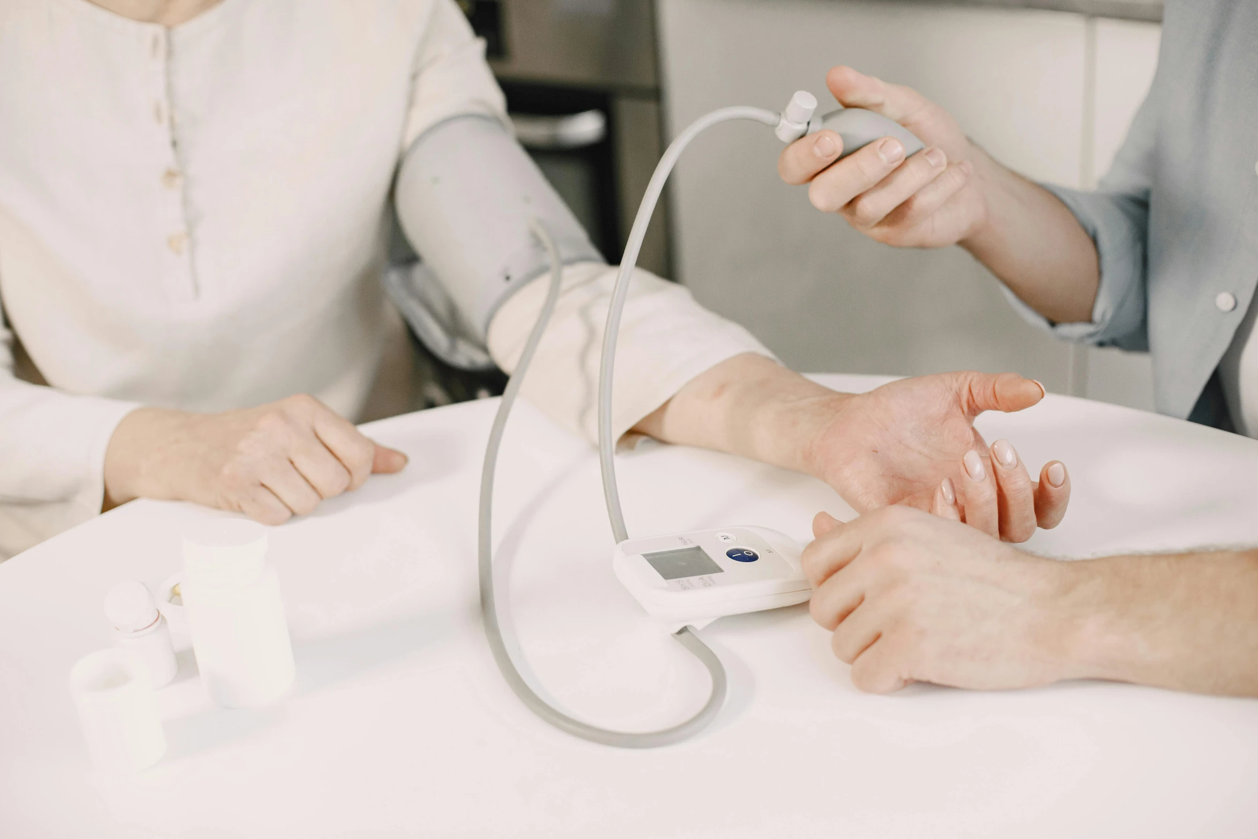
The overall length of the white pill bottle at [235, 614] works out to 9.7 centimetres.
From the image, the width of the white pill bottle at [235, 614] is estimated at 5.0 centimetres.
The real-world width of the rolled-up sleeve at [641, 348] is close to 12.7 centimetres.
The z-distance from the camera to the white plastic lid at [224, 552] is 80.7 centimetres.
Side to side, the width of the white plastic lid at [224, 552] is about 4.2 centimetres.
